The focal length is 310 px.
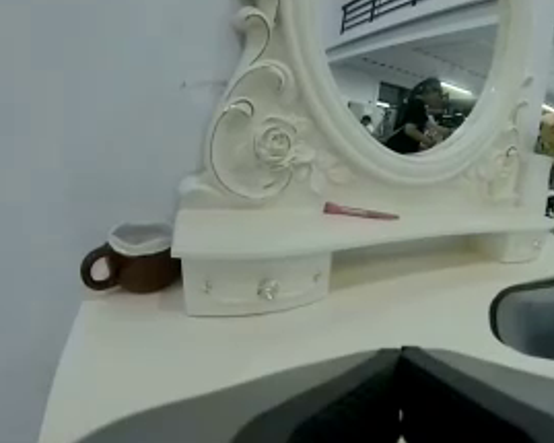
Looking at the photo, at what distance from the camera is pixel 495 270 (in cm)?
47.3

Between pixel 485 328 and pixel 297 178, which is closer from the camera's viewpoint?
pixel 485 328

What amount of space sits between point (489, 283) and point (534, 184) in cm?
36.8

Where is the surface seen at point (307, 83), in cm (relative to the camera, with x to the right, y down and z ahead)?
(3.4, -18.6, 40.1)

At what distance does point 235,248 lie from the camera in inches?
12.90

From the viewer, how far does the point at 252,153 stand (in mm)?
425

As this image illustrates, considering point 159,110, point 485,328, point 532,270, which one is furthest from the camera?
point 532,270

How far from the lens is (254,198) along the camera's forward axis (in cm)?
44.6

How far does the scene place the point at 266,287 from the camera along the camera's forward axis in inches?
14.01

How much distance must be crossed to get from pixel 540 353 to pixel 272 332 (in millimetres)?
299

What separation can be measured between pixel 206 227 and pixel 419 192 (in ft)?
1.201

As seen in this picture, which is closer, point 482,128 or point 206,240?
point 206,240

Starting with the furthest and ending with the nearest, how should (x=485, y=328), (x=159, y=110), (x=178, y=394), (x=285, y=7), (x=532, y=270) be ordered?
(x=532, y=270) > (x=159, y=110) > (x=285, y=7) > (x=485, y=328) > (x=178, y=394)

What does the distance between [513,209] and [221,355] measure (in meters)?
0.684

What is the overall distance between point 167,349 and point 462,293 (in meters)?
0.399

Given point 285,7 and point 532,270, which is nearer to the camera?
point 285,7

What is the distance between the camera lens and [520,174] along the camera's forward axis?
0.579 meters

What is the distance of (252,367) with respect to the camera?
29.1cm

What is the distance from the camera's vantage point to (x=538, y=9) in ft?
1.536

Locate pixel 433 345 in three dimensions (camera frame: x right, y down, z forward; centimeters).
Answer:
(16.7, 14.5, 30.6)

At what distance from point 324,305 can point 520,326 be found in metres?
0.327

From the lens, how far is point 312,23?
372 millimetres

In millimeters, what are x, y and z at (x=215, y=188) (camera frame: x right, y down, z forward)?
(-83, -43, 431)
